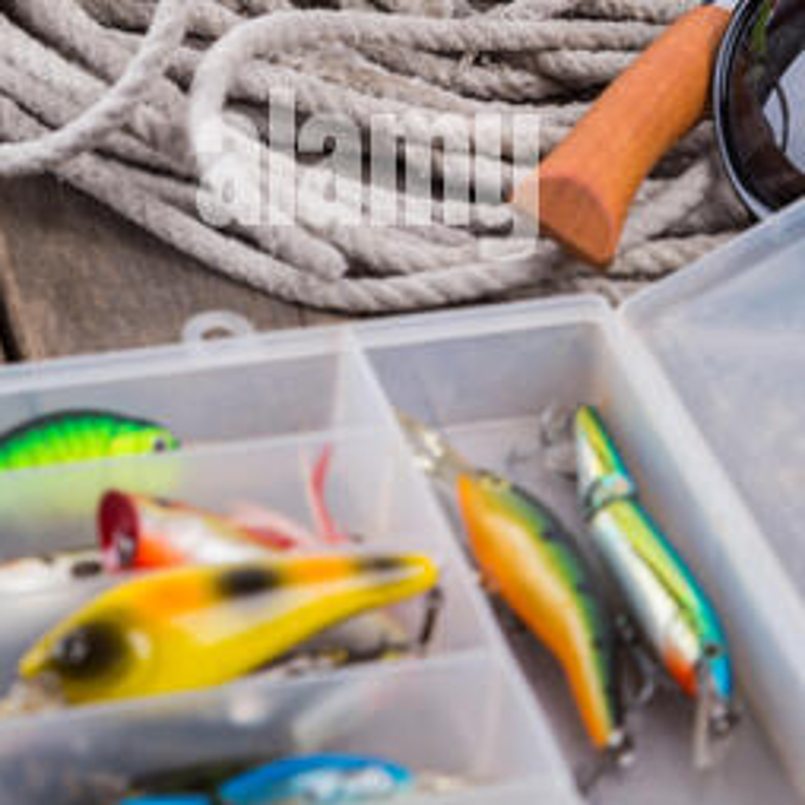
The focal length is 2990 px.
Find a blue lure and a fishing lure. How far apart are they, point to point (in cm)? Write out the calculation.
Blue lure: at (267, 793), depth ≈ 55.3 cm
Fishing lure: at (213, 622), depth ≈ 56.5 cm
Gap across the image ≈ 3.2 cm
Depth gap = 56.5 − 55.3 = 1.2 cm
Straight-line distance = √(gap across the image² + depth gap²) = √(3.2² + 1.2²) = 3.4 cm
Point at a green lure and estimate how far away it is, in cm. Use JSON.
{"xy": [64, 442], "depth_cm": 60.4}
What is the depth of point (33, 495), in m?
0.597
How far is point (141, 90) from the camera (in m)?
0.673
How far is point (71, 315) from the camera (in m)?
0.675
